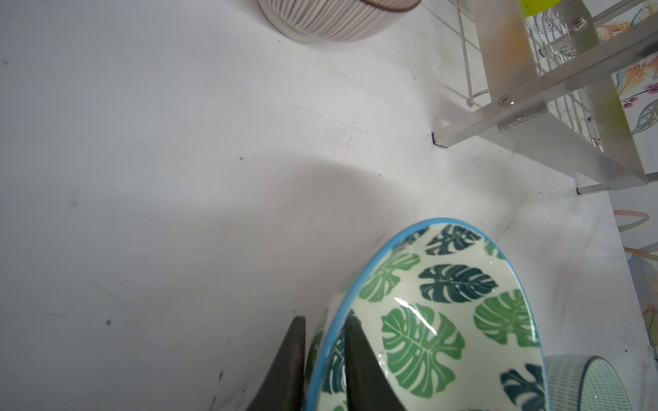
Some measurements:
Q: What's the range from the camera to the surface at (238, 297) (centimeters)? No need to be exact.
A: The camera is 10 centimetres from the surface at (238, 297).
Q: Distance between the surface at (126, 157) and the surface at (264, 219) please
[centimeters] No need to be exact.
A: It's about 6 centimetres.
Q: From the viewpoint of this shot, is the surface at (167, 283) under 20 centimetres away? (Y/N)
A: Y
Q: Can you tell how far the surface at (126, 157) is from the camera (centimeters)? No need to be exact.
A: Around 9 centimetres.
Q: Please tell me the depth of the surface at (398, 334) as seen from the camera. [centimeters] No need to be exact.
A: It's 13 centimetres away.
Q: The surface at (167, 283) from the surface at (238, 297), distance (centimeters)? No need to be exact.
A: I get 3 centimetres.
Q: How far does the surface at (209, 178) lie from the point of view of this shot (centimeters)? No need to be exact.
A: Roughly 11 centimetres from the viewpoint.
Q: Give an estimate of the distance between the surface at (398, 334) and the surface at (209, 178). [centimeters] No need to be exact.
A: Straight line: 12 centimetres.
